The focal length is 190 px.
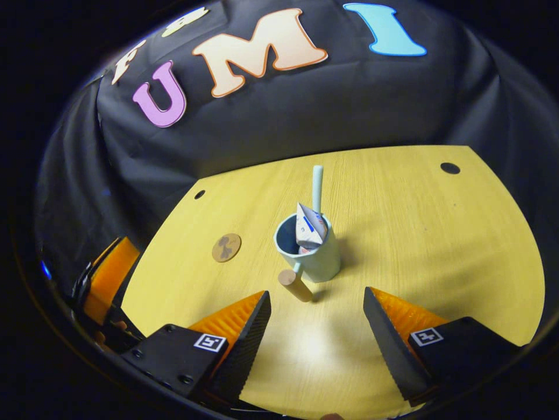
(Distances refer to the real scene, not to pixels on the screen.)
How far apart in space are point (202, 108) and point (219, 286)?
1.958ft

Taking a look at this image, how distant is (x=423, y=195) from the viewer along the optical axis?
297 mm

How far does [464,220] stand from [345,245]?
23.8cm

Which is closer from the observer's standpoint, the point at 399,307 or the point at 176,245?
the point at 399,307

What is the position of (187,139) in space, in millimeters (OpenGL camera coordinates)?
(-358, 292, -594)

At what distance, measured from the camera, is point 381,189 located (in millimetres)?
362

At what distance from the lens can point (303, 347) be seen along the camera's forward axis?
0.19 metres

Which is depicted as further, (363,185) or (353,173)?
(353,173)

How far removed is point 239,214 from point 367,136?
458 mm

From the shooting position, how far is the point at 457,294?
0.14 m

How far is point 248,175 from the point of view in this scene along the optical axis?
668 millimetres

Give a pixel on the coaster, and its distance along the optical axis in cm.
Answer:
[226,247], 41.2 cm

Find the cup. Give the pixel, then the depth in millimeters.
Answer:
(314, 256), 212 millimeters

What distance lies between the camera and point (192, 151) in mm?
644

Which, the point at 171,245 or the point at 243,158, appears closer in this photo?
the point at 171,245

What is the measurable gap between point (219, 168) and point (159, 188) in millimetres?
323

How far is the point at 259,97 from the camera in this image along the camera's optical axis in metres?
0.47

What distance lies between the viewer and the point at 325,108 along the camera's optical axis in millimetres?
452

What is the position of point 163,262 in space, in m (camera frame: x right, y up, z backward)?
(-0.372, -0.176, -0.479)
